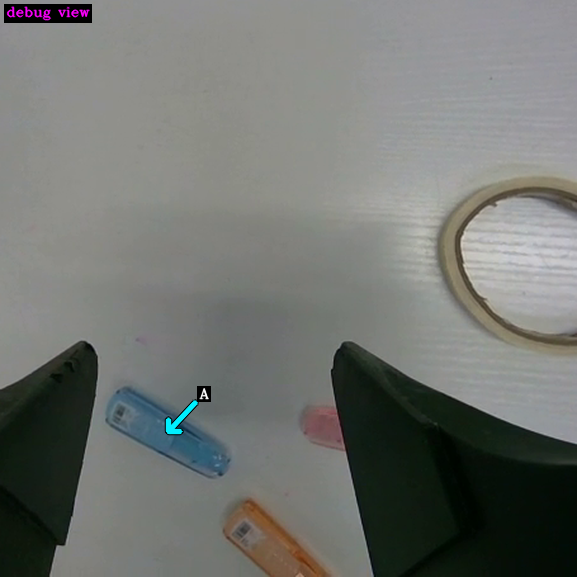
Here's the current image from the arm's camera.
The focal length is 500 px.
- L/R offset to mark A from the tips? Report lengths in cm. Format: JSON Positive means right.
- {"right_cm": -2.9}
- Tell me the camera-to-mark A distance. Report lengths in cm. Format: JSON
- {"estimate_cm": 30.3}
